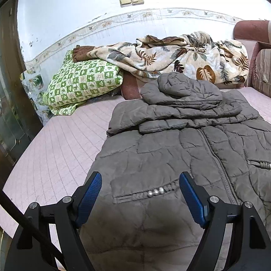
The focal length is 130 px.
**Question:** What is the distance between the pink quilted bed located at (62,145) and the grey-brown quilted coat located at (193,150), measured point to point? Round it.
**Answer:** Around 43 centimeters

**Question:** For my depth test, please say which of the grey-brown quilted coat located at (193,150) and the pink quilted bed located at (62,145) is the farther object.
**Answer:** The pink quilted bed

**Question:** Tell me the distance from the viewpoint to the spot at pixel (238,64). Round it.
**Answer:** Around 50 centimeters

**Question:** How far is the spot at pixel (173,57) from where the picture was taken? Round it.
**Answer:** Around 57 centimeters

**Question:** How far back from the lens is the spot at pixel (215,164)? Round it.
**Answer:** Around 19 centimeters

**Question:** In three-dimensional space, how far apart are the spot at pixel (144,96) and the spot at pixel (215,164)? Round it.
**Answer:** Around 30 centimeters

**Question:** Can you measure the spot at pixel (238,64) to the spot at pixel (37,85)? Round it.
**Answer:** Around 145 centimeters

